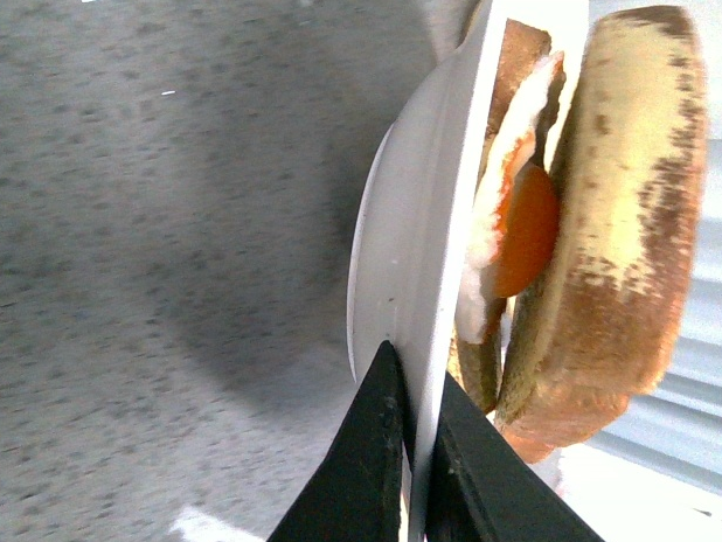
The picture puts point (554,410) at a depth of 4.7 inches.
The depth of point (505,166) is 4.6 inches.
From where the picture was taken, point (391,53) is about 8.0 inches away.
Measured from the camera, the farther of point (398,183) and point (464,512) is point (398,183).
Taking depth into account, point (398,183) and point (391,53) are 4.9 inches apart.
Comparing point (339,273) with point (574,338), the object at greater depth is point (339,273).
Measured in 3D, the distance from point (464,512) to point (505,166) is 3.3 inches.
